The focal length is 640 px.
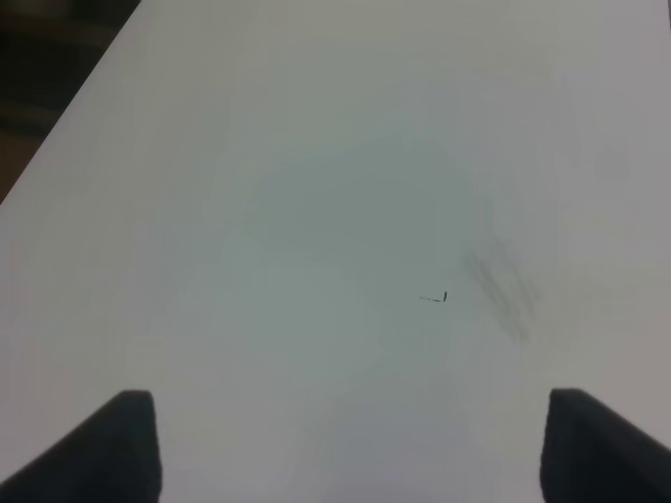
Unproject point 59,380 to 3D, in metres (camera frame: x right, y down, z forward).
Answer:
(-0.163, 0.079, 0.382)

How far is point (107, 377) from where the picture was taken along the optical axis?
0.38 m

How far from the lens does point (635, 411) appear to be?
0.38 m

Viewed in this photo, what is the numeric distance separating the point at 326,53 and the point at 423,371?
28.9 centimetres

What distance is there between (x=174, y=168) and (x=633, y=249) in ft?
1.09

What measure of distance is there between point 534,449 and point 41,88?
99.0 centimetres

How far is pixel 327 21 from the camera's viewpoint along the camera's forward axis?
0.56 metres

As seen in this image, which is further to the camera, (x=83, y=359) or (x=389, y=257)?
(x=389, y=257)

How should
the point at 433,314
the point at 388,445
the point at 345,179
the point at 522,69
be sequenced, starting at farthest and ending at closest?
the point at 522,69
the point at 345,179
the point at 433,314
the point at 388,445

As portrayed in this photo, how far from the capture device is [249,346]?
0.40m

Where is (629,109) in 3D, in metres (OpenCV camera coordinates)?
(0.233, -0.109, 0.508)

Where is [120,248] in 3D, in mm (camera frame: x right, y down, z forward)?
(-146, 1, 436)

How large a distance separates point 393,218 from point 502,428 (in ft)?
0.52

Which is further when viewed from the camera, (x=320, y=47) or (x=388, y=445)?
(x=320, y=47)

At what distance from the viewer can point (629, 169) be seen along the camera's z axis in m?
0.48

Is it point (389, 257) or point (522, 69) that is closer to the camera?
point (389, 257)

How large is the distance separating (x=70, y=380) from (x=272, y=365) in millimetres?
119

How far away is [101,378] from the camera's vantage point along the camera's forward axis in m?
0.38

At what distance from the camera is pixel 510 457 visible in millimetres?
363

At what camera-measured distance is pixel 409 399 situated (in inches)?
14.96

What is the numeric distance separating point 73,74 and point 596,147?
831 millimetres

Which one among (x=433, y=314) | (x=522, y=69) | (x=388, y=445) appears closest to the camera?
(x=388, y=445)

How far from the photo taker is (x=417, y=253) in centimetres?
43.7
